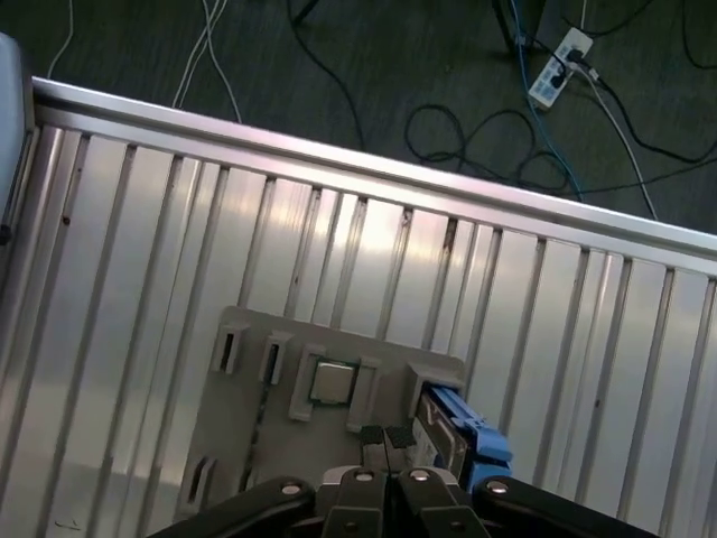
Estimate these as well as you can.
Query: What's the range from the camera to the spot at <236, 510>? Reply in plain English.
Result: The spot at <236, 510> sits about 9.6 cm away.
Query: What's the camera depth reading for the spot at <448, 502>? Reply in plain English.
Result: The depth is 9.8 cm.
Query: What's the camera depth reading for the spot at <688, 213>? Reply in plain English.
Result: Approximately 128.1 cm.
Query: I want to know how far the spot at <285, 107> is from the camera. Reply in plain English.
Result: Its depth is about 122.2 cm.
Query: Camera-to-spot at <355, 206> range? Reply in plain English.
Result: Approximately 38.1 cm.
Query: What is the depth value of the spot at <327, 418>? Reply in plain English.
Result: Depth: 36.5 cm.
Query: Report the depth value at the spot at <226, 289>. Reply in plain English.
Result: Maybe 37.4 cm.
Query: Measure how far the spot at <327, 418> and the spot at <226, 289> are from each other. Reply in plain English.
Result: approx 13.6 cm
